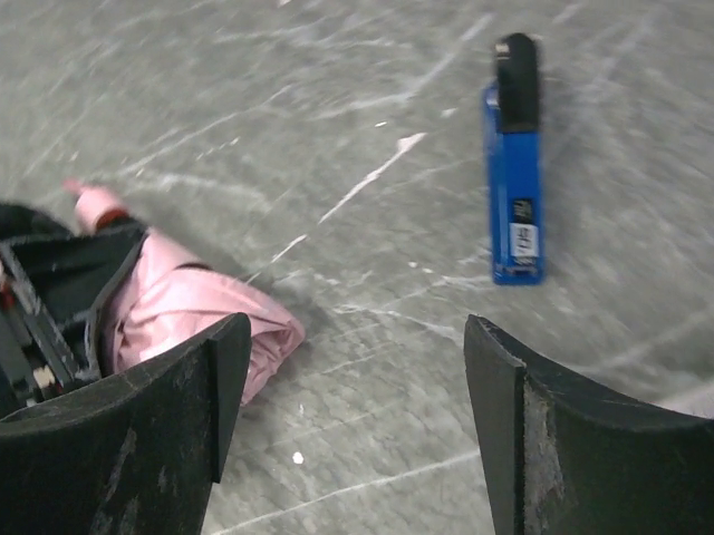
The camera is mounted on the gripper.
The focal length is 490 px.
Does this frame include the umbrella? Return a boolean.
true
